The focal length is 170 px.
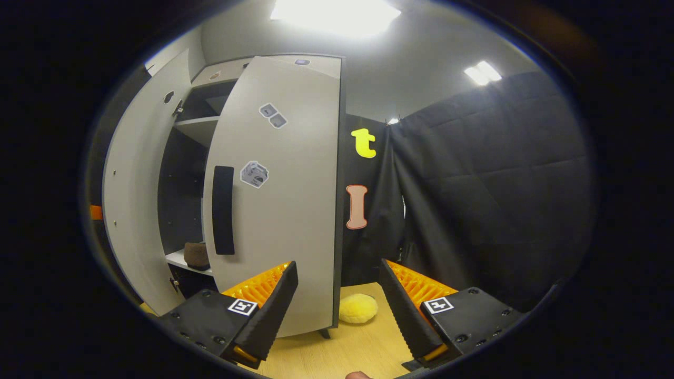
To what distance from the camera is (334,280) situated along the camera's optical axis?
312mm

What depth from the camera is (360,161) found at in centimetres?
120.1

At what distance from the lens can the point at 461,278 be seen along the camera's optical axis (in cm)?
56.7

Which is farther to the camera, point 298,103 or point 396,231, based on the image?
point 396,231

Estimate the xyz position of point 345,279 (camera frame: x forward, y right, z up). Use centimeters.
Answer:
(102.0, 5.3, -67.3)

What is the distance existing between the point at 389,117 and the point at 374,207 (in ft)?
3.14

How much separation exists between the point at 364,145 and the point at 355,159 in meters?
0.18

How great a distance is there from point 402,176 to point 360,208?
0.41 meters

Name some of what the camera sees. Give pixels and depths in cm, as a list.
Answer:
- yellow soft ball (358, 308): 47.9 cm

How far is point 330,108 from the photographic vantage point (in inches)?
12.75

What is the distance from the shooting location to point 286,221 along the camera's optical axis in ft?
0.85

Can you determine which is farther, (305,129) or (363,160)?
(363,160)

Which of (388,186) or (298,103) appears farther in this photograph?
(388,186)

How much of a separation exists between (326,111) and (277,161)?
6.72 inches

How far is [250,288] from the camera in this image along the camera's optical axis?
8.7cm

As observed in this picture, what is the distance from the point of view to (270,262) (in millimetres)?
237

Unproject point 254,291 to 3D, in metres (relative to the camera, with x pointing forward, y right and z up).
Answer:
(0.084, -0.056, -0.075)

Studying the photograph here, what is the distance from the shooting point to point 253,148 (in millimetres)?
225
